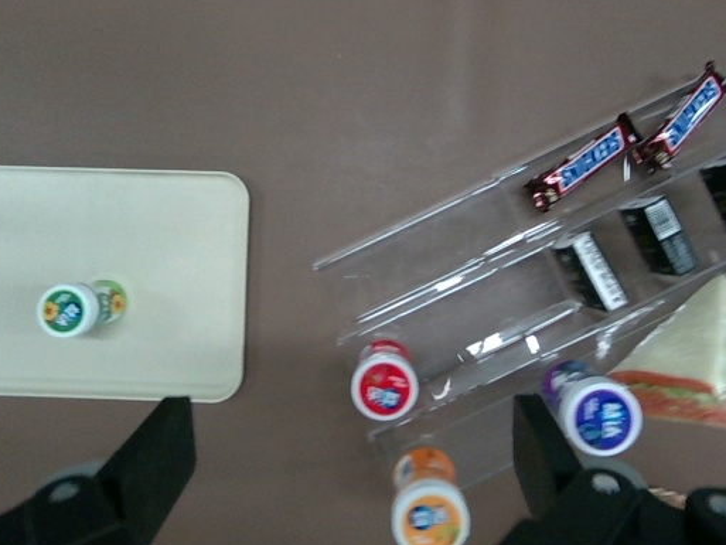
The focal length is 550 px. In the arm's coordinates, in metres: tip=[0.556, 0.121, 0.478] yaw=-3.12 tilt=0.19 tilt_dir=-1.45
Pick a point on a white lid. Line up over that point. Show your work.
White lid: pixel (602, 418)
Going straight down, the gripper lands at: (395, 282)
Offset right in the picture ≈ 0.156 m
Offset up in the picture ≈ -0.087 m
Picture right, in the arm's axes = (cos(yaw), sin(yaw)) = (cos(-3.12), sin(-3.12)) = (-1.000, -0.022)
Picture up, in the arm's axes = (-sin(yaw), cos(yaw)) = (0.022, -1.000)
Move = offset right × picture right + offset up × picture up = 0.156 × (-1.000, -0.022) + (-0.087) × (0.022, -1.000) = (-0.158, 0.084) m
Target = tip + move = (0.556, 0.121) + (-0.158, 0.084) = (0.398, 0.205) m
Distance to move = √((-0.158)² + 0.084²) = 0.179 m
Lined up before the move (within 0.02 m)? 0.179 ≥ 0.02, so no
